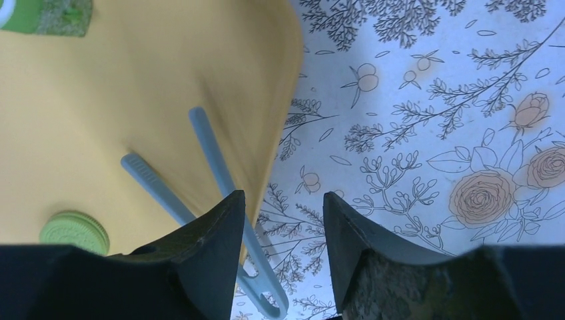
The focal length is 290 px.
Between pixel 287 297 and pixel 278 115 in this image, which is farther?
pixel 287 297

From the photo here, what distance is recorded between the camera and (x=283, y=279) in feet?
0.687

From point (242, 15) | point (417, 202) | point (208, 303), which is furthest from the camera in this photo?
point (417, 202)

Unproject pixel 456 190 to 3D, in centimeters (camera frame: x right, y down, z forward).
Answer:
(10.6, 1.7, 17.8)

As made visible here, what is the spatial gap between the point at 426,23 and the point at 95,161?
0.207 m

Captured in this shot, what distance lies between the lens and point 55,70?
0.162 meters

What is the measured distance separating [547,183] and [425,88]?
3.91 inches

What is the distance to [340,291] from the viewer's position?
0.101m

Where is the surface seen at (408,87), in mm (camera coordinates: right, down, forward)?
(68, -42, 158)

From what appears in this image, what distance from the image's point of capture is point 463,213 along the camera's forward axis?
0.184 meters

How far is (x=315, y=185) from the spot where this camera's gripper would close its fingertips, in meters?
0.038

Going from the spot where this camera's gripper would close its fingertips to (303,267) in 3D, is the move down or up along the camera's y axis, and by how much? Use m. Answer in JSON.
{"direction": "down", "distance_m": 0.055}

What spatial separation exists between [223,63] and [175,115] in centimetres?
4.2

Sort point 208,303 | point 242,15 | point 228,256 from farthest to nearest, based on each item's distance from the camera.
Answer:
1. point 242,15
2. point 228,256
3. point 208,303

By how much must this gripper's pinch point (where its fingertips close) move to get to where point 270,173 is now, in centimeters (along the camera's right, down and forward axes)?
(-0.9, -1.2, 3.1)

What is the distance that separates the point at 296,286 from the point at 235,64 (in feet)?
0.518

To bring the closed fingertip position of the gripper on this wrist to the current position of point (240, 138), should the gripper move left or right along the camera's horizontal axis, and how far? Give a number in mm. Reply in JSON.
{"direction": "left", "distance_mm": 26}

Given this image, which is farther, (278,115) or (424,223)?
(424,223)

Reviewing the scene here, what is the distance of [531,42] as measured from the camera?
5.78 inches

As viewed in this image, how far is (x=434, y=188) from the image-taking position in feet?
0.585

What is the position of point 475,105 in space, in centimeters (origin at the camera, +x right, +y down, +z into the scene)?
(10.6, -3.2, 16.0)

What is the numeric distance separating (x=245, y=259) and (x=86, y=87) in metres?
0.145

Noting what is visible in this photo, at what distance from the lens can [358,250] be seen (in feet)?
0.258

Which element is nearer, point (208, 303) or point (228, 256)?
point (208, 303)

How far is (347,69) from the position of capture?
0.514 feet

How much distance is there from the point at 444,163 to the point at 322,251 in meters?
0.096

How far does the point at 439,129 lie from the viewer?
16.6cm
